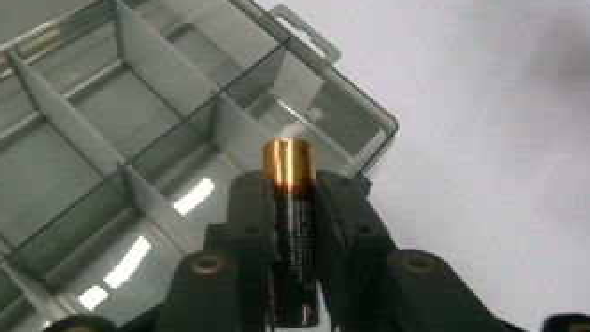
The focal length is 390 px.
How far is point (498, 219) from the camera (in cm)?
21.5
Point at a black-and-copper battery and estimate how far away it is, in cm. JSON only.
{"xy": [287, 157], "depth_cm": 9.9}
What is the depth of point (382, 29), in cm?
25.4
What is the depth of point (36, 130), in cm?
17.4
